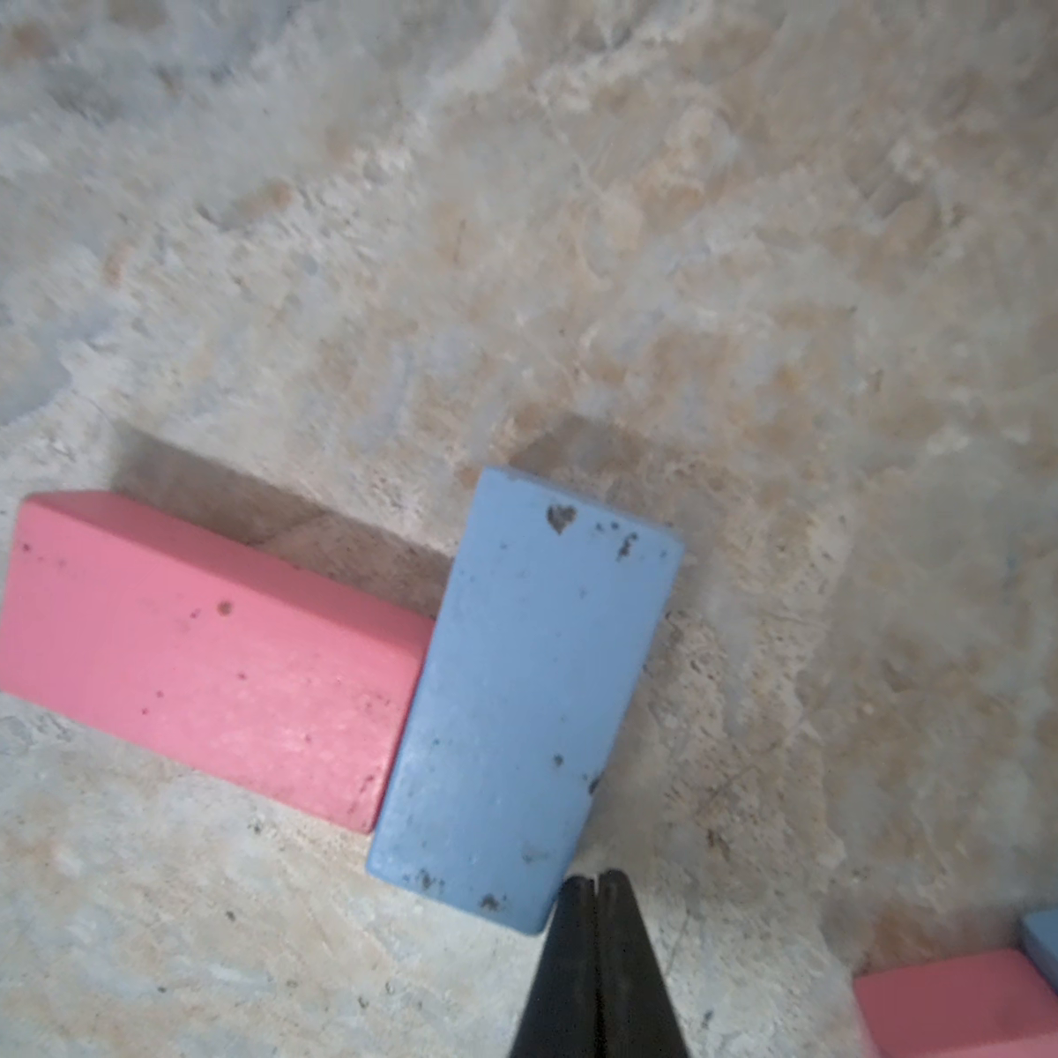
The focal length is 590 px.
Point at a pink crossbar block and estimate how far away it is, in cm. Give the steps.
Pixel: (170, 637)
Opposite edges: (8, 573), (402, 728)
Size in the image = sqrt((402 - 8)**2 + (728 - 573)**2) = 423 px
Physical size ~ 6.0 cm
Depth = focal length * physical size / size in the image = 590 * 6.0 / 423 = 8.4 cm
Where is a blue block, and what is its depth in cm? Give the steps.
Pixel: (564, 570)
Opposite edges: (442, 901), (588, 500)
Size in the image = sqrt((588 - 442)**2 + (901 - 500)**2) = 427 px
Physical size ~ 6.0 cm
Depth = focal length * physical size / size in the image = 590 * 6.0 / 427 = 8.3 cm
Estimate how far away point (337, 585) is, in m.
0.09
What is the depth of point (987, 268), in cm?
8.4
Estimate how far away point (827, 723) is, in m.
0.10
